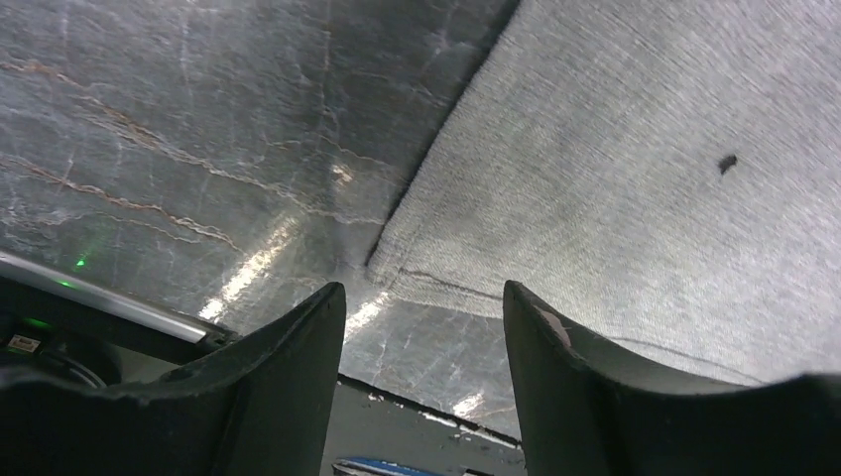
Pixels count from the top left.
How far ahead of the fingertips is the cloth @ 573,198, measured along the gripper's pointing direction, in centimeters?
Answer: The cloth @ 573,198: 2 centimeters.
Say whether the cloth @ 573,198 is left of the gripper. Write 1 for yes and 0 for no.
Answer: 0
